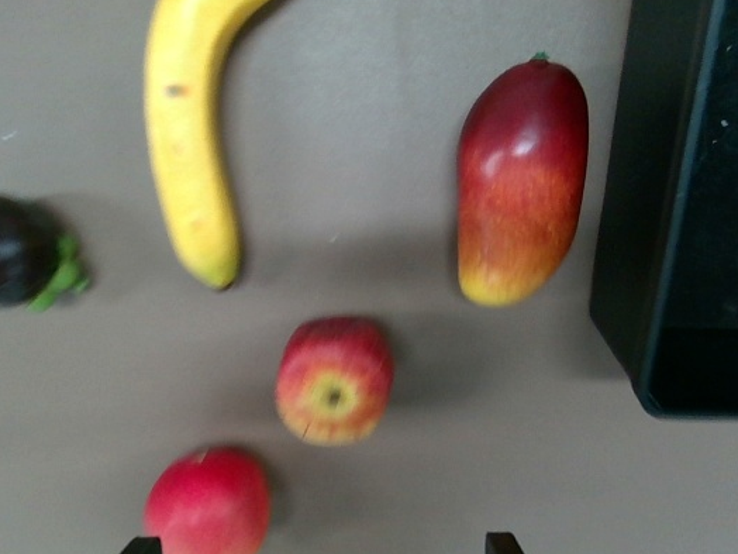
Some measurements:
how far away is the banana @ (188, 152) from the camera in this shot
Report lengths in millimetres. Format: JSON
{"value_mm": 276}
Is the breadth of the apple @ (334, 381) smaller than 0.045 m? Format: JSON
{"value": false}
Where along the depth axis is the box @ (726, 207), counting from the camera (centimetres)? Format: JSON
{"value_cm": 30.4}
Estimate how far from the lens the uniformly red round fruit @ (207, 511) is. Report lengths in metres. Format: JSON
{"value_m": 0.323}
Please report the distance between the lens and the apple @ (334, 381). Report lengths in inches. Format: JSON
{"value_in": 11.5}
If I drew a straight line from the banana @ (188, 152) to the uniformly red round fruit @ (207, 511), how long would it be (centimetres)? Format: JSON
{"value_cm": 20.2}
